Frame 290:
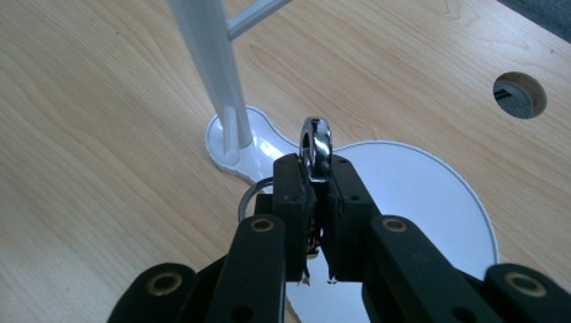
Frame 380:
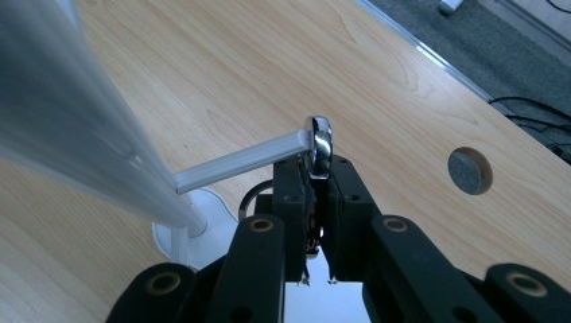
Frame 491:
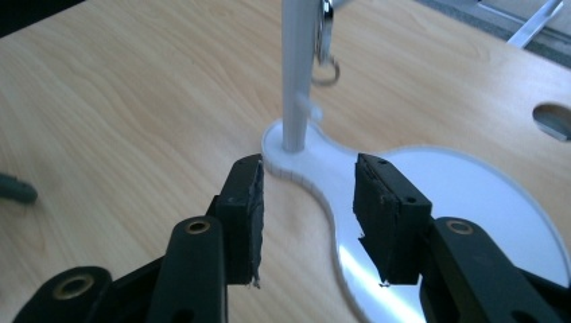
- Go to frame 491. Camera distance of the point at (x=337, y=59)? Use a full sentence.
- Judging by eye, the point at (x=337, y=59) is 34.1 cm from the camera.
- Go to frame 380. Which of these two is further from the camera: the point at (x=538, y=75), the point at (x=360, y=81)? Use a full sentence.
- Of the point at (x=538, y=75) and the point at (x=360, y=81), the one sitting further away is the point at (x=538, y=75).
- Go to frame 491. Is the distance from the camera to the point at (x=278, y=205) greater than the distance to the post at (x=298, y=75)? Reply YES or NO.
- YES
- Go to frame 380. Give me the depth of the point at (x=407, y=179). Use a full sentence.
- The distance from the camera to the point at (x=407, y=179) is 27.4 cm.
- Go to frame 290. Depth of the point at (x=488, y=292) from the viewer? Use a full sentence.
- The distance from the camera to the point at (x=488, y=292) comes out to 5.8 cm.
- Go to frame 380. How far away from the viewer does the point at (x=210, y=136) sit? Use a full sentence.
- The range from the camera to the point at (x=210, y=136) is 25.6 cm.
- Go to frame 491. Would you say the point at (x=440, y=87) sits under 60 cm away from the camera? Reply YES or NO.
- YES
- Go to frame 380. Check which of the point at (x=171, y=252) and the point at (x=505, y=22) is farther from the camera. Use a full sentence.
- Between the point at (x=171, y=252) and the point at (x=505, y=22), the one lying at greater depth is the point at (x=505, y=22).
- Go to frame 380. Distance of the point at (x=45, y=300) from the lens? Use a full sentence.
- The camera sees the point at (x=45, y=300) at a depth of 20.2 cm.
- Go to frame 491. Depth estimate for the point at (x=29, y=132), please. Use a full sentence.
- The picture puts the point at (x=29, y=132) at a depth of 29.2 cm.
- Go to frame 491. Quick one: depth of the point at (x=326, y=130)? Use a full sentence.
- From the lens, the point at (x=326, y=130) is about 28.9 cm away.
